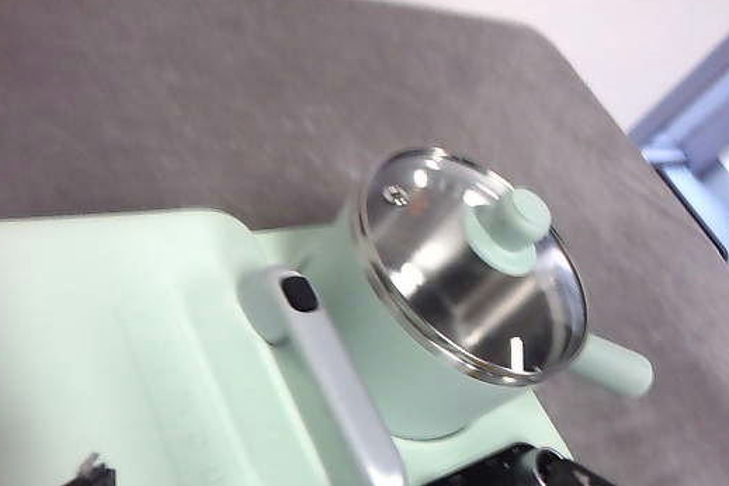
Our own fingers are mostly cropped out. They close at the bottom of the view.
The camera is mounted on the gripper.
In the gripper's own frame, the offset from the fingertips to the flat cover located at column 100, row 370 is 4.1 inches to the left, 1.8 inches down and 6.0 inches forward.
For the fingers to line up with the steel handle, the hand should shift 0.1 inches to the left.
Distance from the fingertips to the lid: 9.3 inches.
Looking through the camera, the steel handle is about 11.3 inches away.
